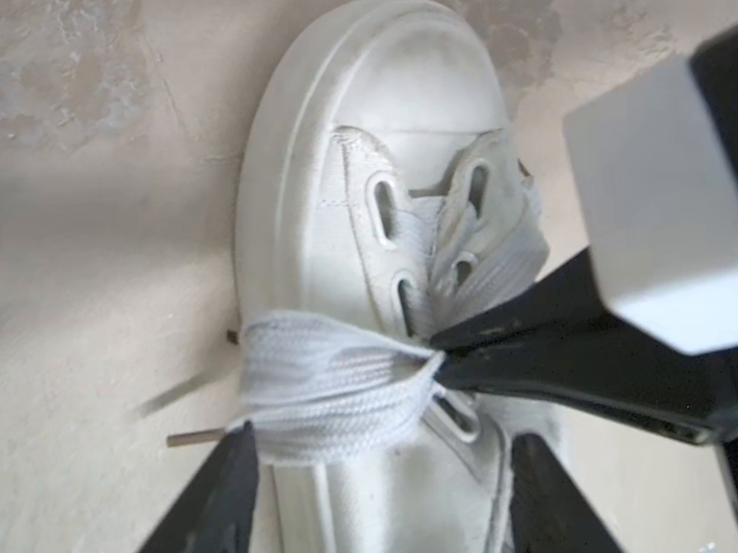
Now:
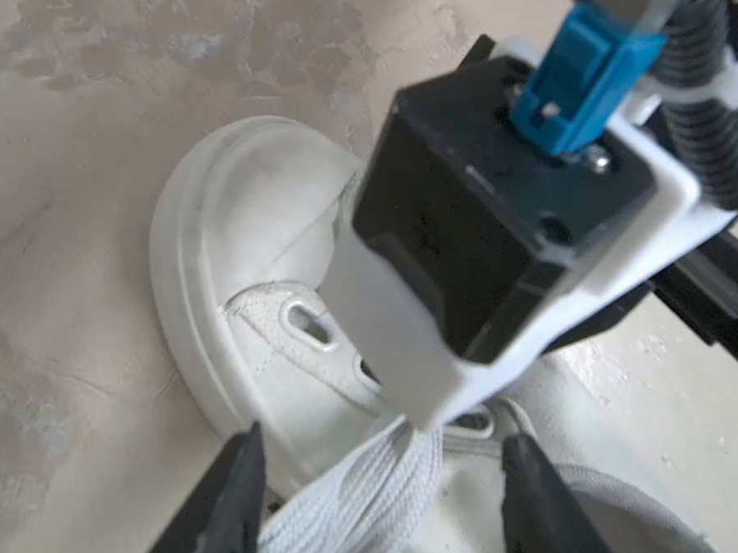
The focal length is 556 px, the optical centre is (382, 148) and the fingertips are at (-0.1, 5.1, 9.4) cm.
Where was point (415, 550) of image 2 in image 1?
[344, 472]
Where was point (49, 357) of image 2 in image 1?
[158, 51]
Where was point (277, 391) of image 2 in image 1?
[326, 235]
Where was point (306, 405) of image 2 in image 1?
[339, 268]
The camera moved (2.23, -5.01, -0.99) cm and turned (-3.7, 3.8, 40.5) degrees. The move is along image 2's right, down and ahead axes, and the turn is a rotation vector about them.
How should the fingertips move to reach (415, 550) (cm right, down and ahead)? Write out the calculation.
Same point in image 1: (344, 472)
Lens distortion: small
Without the rotation = (344, 472) rotated by (3.7, -3.8, -40.5) degrees = (511, 388)
Shift in y = 388 - 550 = -162 px
Pixels from centre = 388 - 148 = 240 px
Depth = (focal length * move down - pixels from centre * move ahead) / shift = (556 * (-5.01) - 240 * (-0.99)) / (-162) = (-2785.56 - (-237.6)) / (-162) = -2547.96 / (-162) = 15.7 cm
Right of the camera ≈ 1.0 cm
Down from the camera ≈ 10.7 cm
Offset = (right, down, depth) - fingertips = (1.0, 10.7, 15.7) - (-0.1, 5.1, 9.4) = (1.1, 5.6, 6.3) cm
Is that point where the fingertips would close? no
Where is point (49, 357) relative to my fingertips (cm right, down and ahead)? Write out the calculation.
Same point in image 1: (158, 51)
Lens distortion: small, but non-square pixels can throw off triangulation
Depth by eye ≈ 19.6 cm
Right of the camera ≈ -11.7 cm
Down from the camera ≈ 7.0 cm
Offset = (right, down, depth) - fingertips = (-11.7, 7.0, 19.6) - (-0.1, 5.1, 9.4) = (-11.6, 1.9, 10.2) cm
Is that point where the fingertips would close? no
